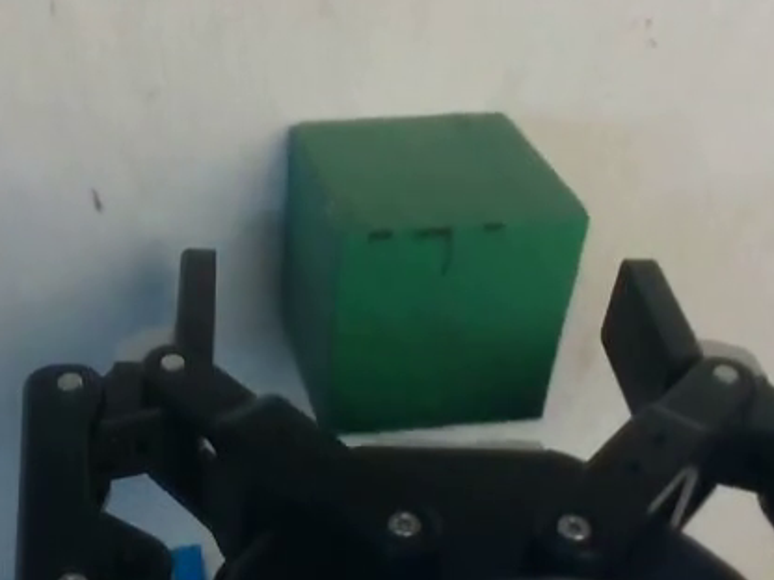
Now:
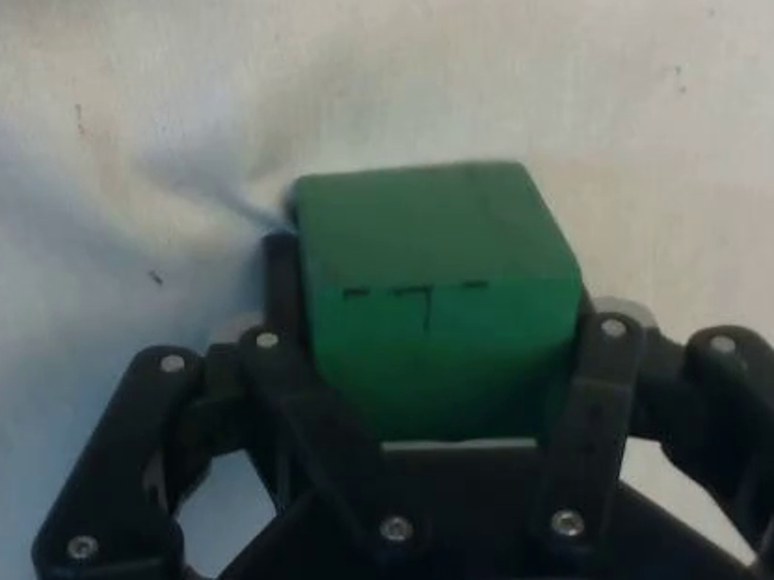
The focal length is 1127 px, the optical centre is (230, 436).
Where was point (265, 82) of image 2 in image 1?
[251, 2]
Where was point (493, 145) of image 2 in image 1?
[470, 89]
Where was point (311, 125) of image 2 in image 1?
[294, 51]
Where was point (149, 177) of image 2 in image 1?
[127, 92]
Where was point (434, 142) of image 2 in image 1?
[413, 80]
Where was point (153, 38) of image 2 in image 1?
out of view
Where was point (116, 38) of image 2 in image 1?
out of view
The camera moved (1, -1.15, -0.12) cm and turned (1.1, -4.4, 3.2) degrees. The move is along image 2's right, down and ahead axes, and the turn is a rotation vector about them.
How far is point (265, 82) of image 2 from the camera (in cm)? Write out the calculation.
Same point in image 1: (251, 2)
Lens distortion: small
With the camera's turn undone = (251, 2) rotated by (-1.1, 4.4, -3.2) degrees = (314, 22)
Parallax in y = 22 - 82 = -60 px
Pixels from centre = 22 - 436 = -414 px
Depth = (focal length × move down - pixels from centre × move ahead) / parallax = (1127 × (-1.15) - (-414) × (-0.12)) / (-60) = (-1296.05 - 49.68) / (-60) = -1345.73 / (-60) = 22.4 cm
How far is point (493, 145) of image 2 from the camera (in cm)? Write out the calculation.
Same point in image 1: (470, 89)
Lens distortion: small
With the camera's turn undone = (470, 89) rotated by (-1.1, 4.4, -3.2) degrees = (541, 91)
Parallax in y = 91 - 145 = -54 px
Pixels from centre = 91 - 436 = -345 px
Depth = (focal length × move down - pixels from centre × move ahead) / parallax = (1127 × (-1.15) - (-345) × (-0.12)) / (-54) = (-1296.05 - 41.4) / (-54) = -1337.45 / (-54) = 24.8 cm
